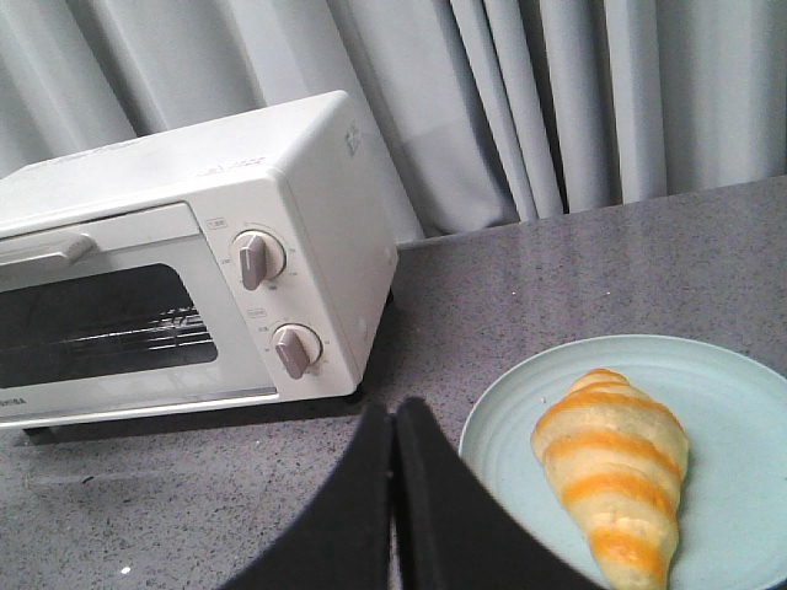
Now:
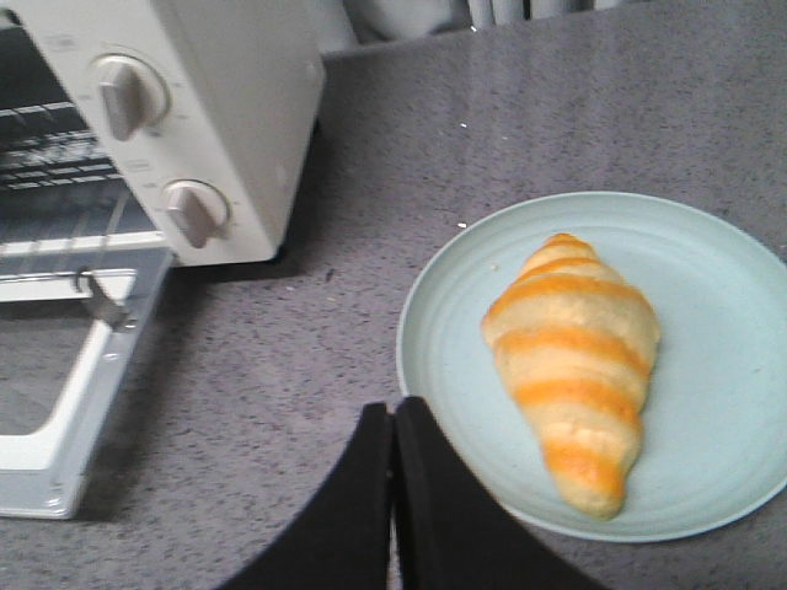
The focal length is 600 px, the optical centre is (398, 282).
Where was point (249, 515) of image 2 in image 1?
out of view
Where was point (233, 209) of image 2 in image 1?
[324, 348]
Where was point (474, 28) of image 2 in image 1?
[520, 222]
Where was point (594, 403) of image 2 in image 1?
[629, 494]
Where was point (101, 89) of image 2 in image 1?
[240, 252]
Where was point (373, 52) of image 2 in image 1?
[437, 242]
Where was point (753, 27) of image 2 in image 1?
[760, 211]
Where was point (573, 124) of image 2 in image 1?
[608, 289]
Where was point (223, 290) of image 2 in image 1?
[310, 425]
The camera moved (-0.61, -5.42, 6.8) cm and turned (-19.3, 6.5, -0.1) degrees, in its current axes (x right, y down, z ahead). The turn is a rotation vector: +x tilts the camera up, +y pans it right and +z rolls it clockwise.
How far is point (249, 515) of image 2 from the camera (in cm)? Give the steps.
Same point in image 1: out of view, so can't triangulate
Estimated depth ≈ 30.0 cm
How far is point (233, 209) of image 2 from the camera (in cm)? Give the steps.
Same point in image 1: (324, 348)
Lens distortion: small
Corrected for the turn = (324, 348) rotated by (19.3, -6.5, 0.1) degrees = (251, 142)
Shift in y = 142 - 209 = -67 px
Pixels from centre = 142 - 282 = -140 px
Depth = (focal length × move down - pixels from centre × move ahead) / shift = (600 × (-5.42) - (-140) × 6.8) / (-67) = (-3252 - (-952)) / (-67) = -2300 / (-67) = 34.3 cm
